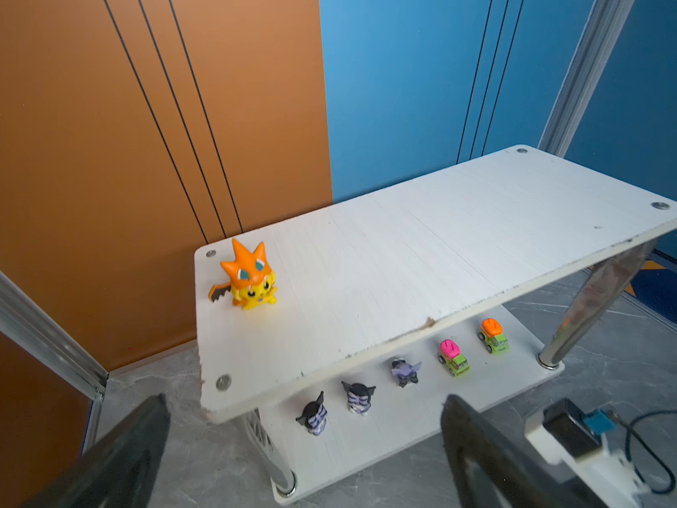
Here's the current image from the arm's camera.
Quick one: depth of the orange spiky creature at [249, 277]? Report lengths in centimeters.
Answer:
22.0
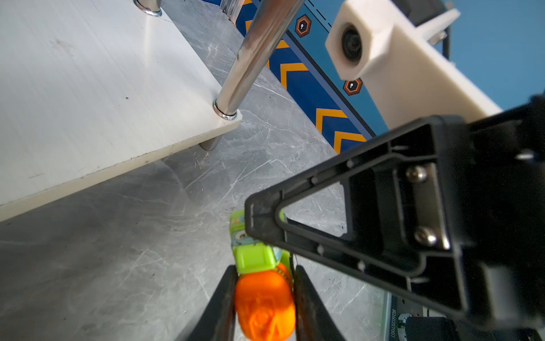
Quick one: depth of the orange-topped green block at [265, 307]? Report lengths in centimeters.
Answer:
7.3
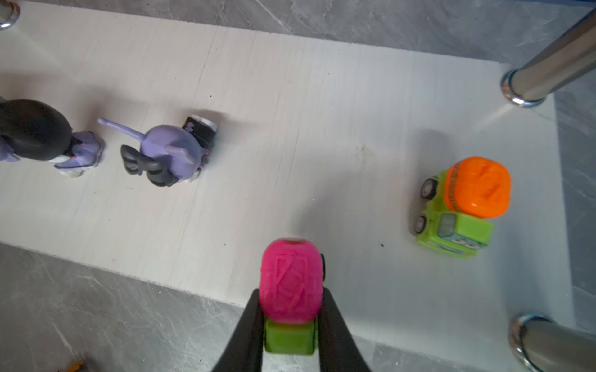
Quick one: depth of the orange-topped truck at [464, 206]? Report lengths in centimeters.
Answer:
10.9
